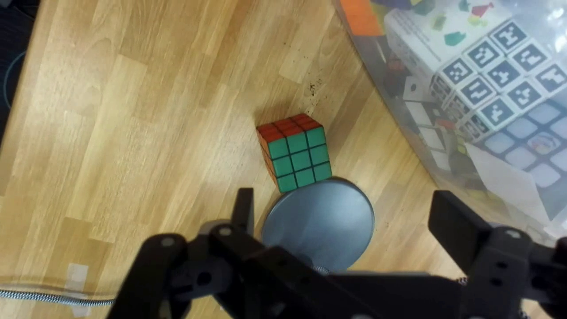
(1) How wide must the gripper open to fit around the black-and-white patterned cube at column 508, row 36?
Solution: 1.9 cm
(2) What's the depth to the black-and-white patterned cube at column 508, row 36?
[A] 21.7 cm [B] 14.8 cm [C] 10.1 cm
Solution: A
